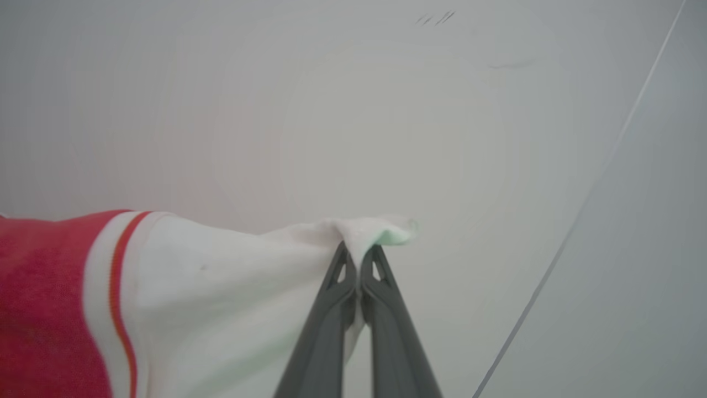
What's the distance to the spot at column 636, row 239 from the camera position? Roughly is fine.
37 centimetres from the camera.
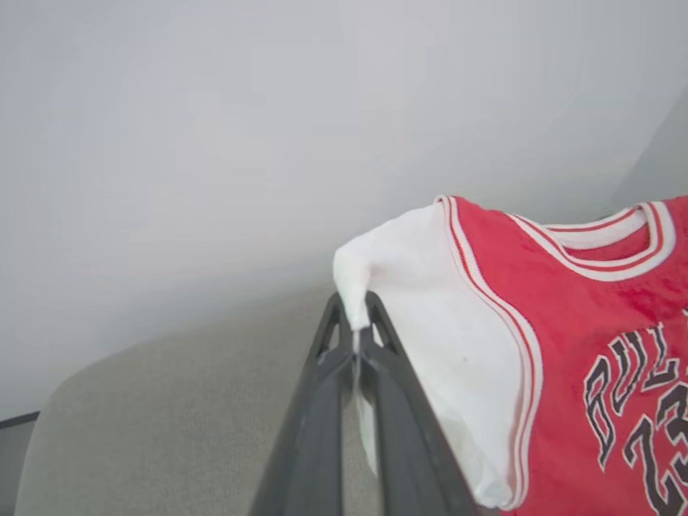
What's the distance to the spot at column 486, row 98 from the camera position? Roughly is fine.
41 centimetres from the camera.
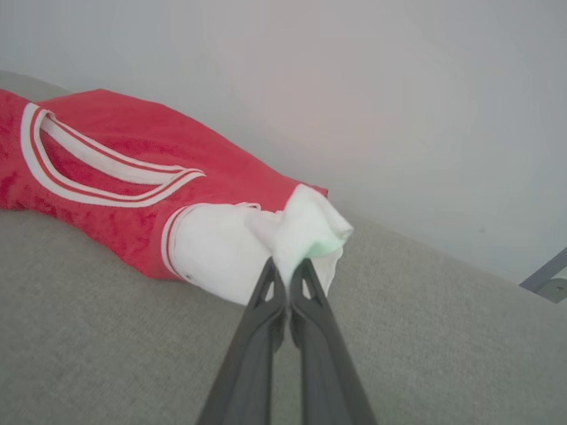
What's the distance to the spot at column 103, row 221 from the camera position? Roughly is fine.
24 centimetres from the camera.
